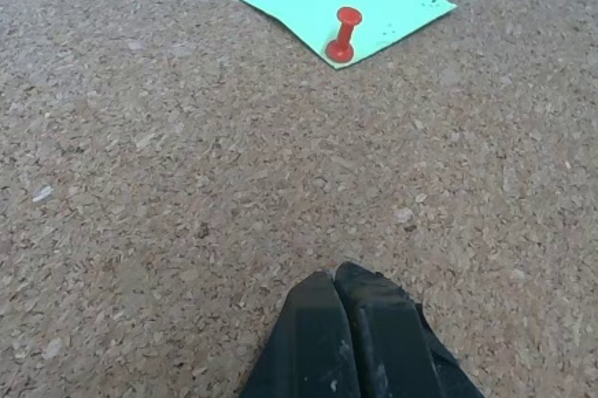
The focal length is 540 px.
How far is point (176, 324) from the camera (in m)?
0.100
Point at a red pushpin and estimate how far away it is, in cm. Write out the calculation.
Position in the image: (342, 33)
Opposite edges: (335, 63), (355, 8)
Size in pixels = √((355 - 335)² + (63 - 8)²) = 59 px
Physical size ≈ 1.5 cm
Distance = focal length × physical size / size in pixels = 540 × 1.5 / 59 = 13.7 cm
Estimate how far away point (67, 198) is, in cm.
11.4
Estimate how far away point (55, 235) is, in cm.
10.8
